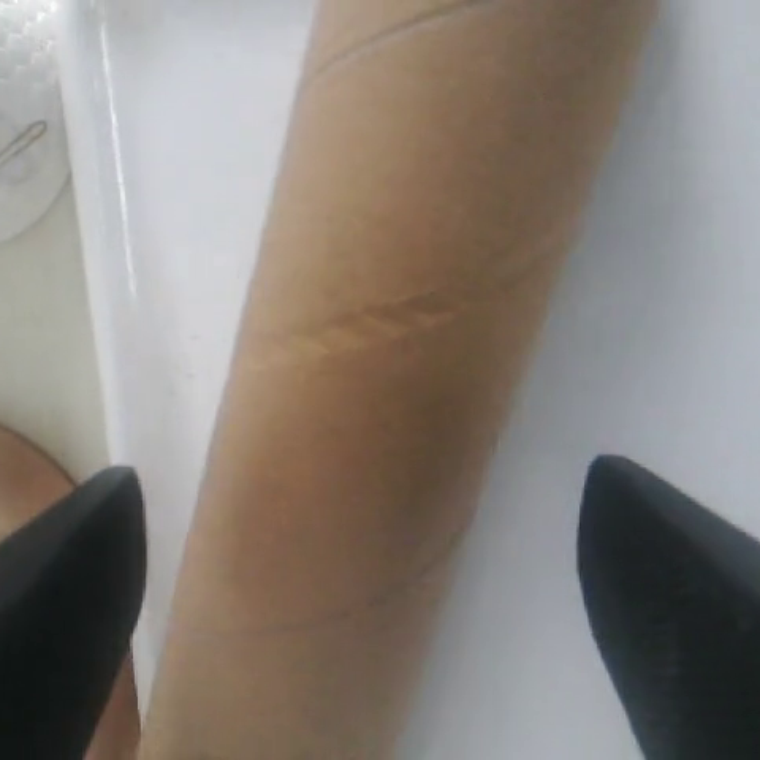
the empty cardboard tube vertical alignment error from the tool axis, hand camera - up by 3 centimeters
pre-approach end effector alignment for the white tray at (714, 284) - right by 6 centimeters, up by 3 centimeters
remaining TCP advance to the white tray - 3 centimeters
